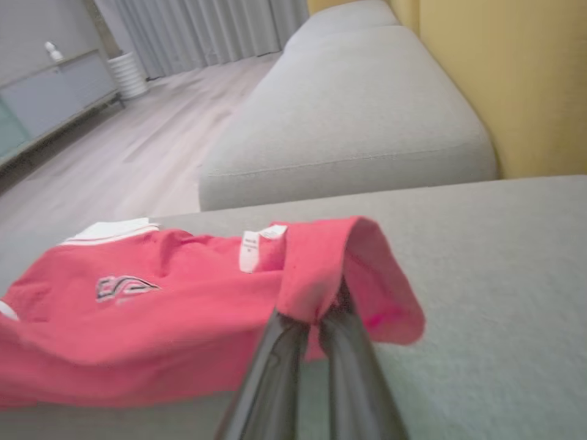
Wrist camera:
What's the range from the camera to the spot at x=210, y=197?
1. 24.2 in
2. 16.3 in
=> 1.
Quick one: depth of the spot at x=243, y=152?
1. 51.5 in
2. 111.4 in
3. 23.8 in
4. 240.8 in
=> 3.
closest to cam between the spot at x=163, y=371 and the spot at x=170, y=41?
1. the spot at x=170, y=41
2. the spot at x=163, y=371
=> 2.
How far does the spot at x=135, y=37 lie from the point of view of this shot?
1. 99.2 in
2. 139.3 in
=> 2.
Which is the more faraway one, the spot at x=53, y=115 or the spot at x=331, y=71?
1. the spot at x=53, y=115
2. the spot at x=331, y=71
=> 1.
